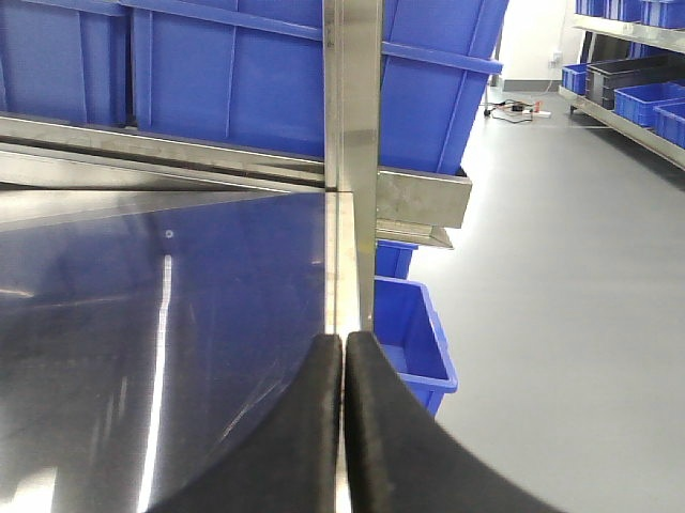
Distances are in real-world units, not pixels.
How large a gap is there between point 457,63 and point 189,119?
353mm

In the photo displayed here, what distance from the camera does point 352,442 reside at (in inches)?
3.84

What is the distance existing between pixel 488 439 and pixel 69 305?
1.159m

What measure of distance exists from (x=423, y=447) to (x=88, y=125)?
709mm

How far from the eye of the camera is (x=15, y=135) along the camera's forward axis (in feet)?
2.174

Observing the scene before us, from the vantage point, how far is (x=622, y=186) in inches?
113.53

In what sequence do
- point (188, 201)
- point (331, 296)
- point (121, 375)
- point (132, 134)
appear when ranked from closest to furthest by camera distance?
point (121, 375) < point (331, 296) < point (188, 201) < point (132, 134)

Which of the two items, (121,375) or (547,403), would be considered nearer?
(121,375)

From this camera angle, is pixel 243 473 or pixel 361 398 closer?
pixel 243 473

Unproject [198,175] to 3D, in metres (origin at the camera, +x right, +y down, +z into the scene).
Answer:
(-0.180, -0.080, 0.662)

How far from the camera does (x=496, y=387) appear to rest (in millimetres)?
1484

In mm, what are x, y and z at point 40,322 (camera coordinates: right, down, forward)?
(-218, 60, 386)

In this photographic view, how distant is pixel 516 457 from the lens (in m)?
1.267

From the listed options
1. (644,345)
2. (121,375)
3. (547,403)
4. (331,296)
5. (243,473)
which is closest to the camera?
(243,473)

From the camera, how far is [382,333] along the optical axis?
4.220 feet

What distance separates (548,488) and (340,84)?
1044mm

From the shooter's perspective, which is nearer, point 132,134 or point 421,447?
point 421,447

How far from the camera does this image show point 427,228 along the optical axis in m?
0.763

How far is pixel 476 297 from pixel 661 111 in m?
1.926

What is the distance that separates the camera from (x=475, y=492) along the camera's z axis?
6.3 cm

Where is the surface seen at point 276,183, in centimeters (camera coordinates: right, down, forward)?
(-8.4, -7.2, 67.2)

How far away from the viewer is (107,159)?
25.78 inches

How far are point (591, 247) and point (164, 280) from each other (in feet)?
7.141
